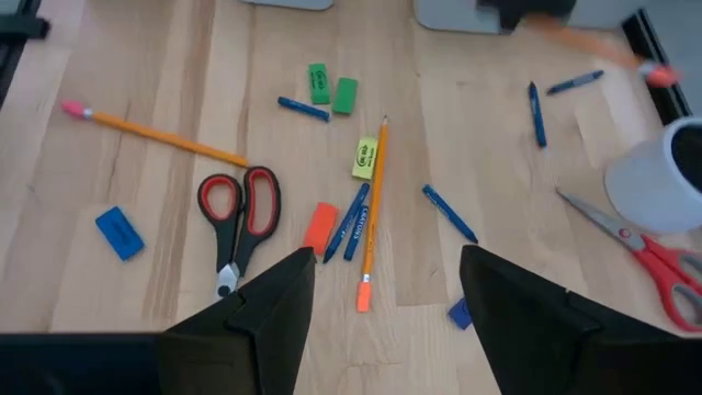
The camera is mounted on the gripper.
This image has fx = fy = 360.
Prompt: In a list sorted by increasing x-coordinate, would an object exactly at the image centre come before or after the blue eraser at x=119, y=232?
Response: After.

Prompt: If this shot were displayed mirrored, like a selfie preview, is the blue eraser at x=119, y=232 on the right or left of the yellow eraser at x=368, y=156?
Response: Right.

